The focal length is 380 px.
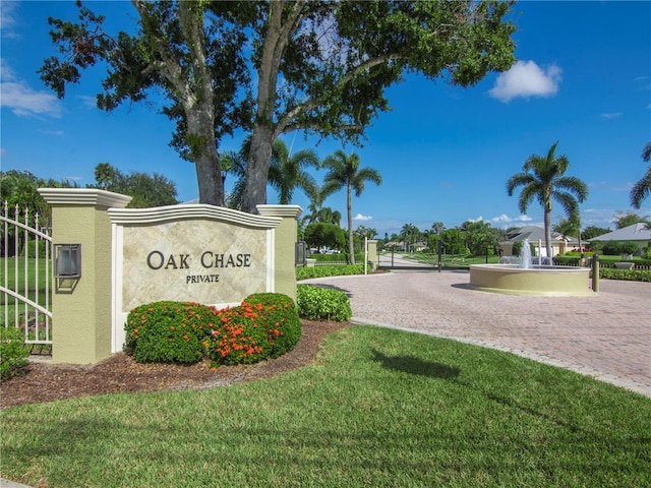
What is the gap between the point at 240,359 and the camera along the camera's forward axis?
505 centimetres

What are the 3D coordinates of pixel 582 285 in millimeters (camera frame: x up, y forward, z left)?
(-1489, 13859, -9283)

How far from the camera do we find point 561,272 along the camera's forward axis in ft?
44.6

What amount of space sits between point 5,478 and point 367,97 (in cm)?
1052

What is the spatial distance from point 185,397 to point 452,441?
2.69 metres

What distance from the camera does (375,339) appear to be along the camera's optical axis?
21.9 ft

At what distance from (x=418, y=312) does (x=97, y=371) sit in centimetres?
749

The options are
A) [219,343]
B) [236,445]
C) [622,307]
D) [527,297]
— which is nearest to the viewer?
[236,445]

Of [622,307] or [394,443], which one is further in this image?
[622,307]

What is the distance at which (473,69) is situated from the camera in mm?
8906

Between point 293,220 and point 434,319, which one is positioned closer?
point 293,220

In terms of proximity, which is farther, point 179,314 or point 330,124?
point 330,124

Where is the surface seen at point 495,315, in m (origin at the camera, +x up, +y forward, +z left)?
(-1.81, 9.70, -4.31)

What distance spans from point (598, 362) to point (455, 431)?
371cm

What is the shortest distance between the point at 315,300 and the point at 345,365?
304 centimetres

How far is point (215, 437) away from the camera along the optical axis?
127 inches

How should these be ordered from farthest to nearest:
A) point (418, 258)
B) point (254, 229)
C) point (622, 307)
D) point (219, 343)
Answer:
point (418, 258) > point (622, 307) > point (254, 229) > point (219, 343)

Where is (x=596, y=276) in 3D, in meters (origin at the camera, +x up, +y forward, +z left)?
(-1.21, 14.50, -10.25)

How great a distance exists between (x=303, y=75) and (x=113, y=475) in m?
10.6

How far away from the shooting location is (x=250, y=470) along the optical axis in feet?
9.14

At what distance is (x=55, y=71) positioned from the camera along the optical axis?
382 inches

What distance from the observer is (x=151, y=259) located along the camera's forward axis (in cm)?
568

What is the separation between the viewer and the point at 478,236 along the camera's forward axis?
67250 millimetres
